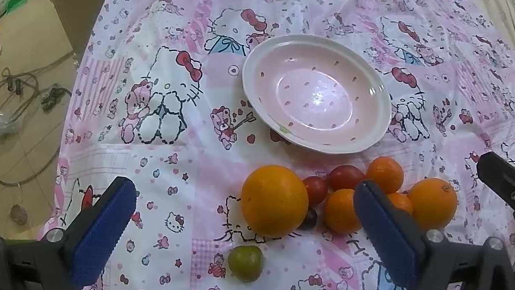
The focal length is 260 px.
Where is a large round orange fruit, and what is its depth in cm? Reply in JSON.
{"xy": [274, 196], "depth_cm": 19.2}
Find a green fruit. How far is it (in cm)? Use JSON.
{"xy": [246, 260], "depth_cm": 17.7}
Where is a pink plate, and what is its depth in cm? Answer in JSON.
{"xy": [313, 90], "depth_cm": 33.9}
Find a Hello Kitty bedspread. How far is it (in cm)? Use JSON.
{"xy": [159, 112], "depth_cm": 26.6}
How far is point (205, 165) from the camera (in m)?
0.242
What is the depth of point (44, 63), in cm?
104.6
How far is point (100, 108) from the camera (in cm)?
30.2
